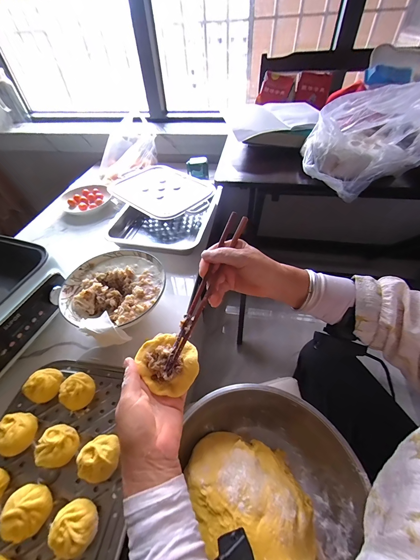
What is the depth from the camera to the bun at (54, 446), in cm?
35.3
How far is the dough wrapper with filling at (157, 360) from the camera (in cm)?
33.1
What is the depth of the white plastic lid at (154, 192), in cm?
80.2
